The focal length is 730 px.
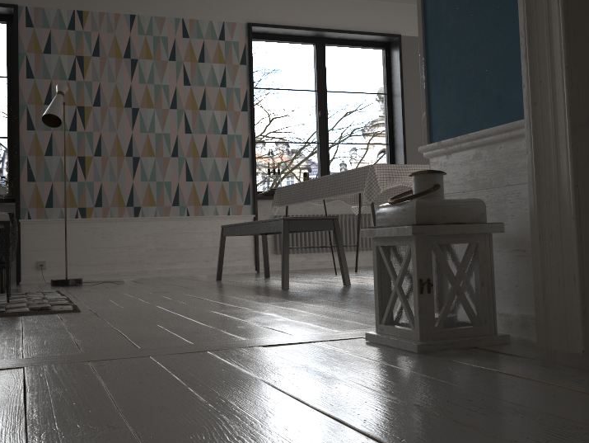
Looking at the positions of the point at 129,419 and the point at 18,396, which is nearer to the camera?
the point at 129,419

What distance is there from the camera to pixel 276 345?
6.87 ft

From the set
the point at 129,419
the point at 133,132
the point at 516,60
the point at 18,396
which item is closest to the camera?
the point at 129,419

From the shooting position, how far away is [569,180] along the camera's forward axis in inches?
70.0

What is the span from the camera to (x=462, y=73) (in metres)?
2.23

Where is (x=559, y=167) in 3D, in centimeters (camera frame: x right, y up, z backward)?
(66, 13, -180)

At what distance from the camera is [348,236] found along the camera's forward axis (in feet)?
26.8

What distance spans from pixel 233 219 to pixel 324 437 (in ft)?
21.1

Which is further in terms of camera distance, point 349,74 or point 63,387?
point 349,74

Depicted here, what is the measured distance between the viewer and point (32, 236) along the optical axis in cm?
681

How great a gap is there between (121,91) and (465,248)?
579 centimetres

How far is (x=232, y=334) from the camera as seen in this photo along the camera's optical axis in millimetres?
2388

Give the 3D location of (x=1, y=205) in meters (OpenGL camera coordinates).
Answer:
(-2.81, 0.15, -6.99)

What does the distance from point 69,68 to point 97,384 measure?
5963mm

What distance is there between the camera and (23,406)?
4.58ft

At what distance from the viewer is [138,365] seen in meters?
1.82

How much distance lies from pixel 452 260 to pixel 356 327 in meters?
0.60

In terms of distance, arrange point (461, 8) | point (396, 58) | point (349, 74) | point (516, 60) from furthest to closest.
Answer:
point (349, 74)
point (396, 58)
point (461, 8)
point (516, 60)

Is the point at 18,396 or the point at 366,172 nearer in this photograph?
the point at 18,396

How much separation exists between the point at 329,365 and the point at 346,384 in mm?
261

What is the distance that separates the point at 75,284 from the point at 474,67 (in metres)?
4.66

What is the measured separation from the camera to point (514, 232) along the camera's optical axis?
2.02 m

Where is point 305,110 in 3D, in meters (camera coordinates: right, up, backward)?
(0.61, 6.29, -41.33)
